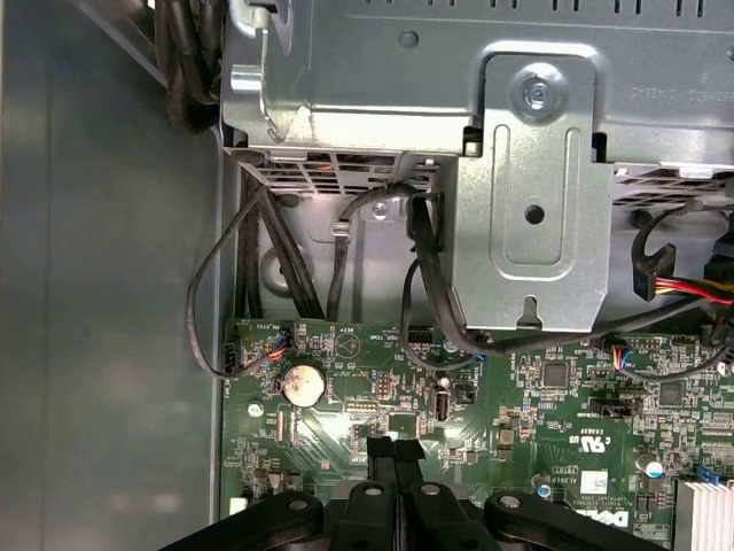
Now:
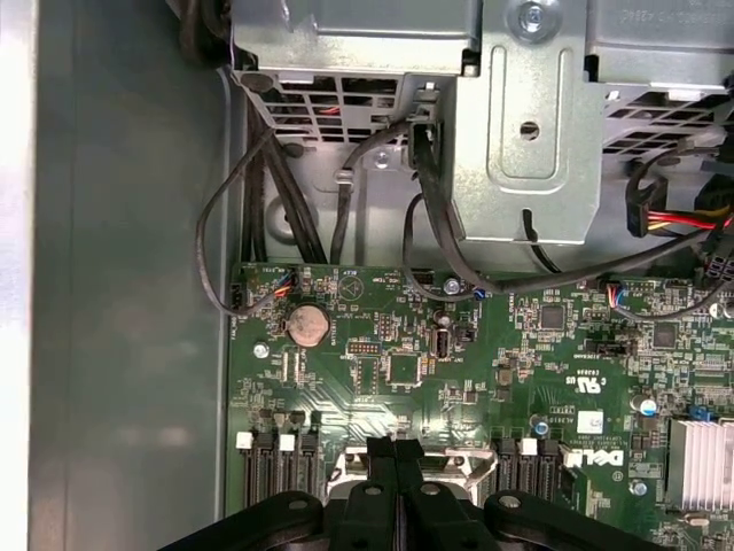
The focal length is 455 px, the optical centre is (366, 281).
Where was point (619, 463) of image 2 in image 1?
[624, 524]
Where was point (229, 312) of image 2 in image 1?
[222, 377]
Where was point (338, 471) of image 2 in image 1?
hidden
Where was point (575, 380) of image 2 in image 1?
[578, 439]
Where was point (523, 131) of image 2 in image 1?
[528, 214]
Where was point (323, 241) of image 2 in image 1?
[320, 294]
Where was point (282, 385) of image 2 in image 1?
[277, 444]
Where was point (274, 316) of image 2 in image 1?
[269, 374]
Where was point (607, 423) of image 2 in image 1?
[611, 483]
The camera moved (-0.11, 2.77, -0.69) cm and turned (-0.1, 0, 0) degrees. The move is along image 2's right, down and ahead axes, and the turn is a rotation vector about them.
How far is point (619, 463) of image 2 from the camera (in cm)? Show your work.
Same point in image 1: (624, 524)
Lens distortion: small
Without the rotation = (624, 524) rotated by (0.1, 0, 0) degrees = (624, 523)
Shift in y = 523 - 463 = 60 px
Pixels from centre = 523 - 281 = 242 px
Depth = (focal length × move down - pixels from centre × move ahead) / shift = (455 × 2.77 - 242 × (-0.69)) / 60 = (1260.35 - (-166.98)) / 60 = 1427.33 / 60 = 23.8 cm
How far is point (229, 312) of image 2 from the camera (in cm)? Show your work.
Same point in image 1: (222, 377)
Lens distortion: small
Without the rotation = (222, 377) rotated by (0.1, 0, 0) degrees = (222, 376)
Shift in y = 376 - 312 = 64 px
Pixels from centre = 376 - 281 = 95 px
Depth = (focal length × move down - pixels from centre × move ahead) / shift = (455 × 2.77 - 95 × (-0.69)) / 64 = (1260.35 - (-65.55)) / 64 = 1325.9 / 64 = 20.7 cm
